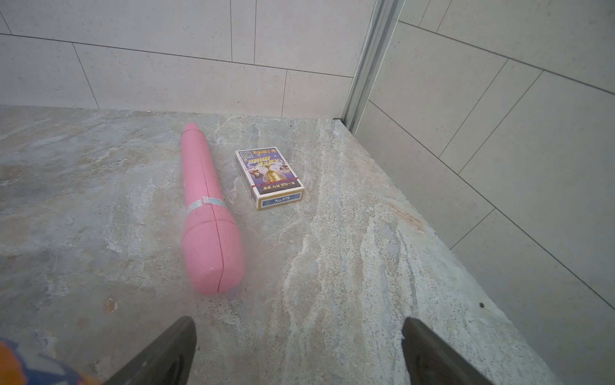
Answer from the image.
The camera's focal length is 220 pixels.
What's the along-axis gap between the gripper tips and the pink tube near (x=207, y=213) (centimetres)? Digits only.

8.8

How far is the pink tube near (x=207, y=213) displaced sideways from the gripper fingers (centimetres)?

left by 7.4

